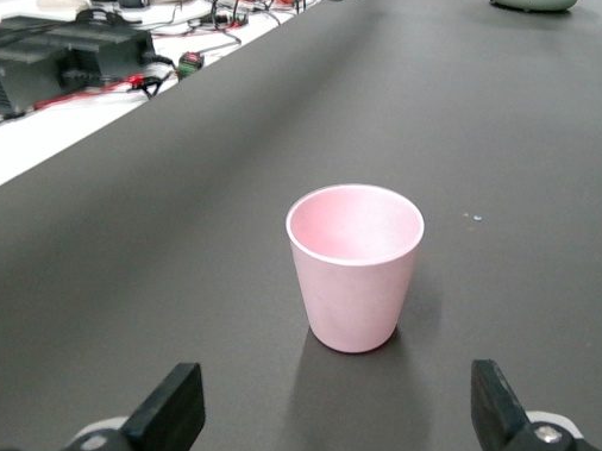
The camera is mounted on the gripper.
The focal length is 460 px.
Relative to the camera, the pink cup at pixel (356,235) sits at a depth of 12 in.
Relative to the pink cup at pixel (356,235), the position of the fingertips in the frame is lower.
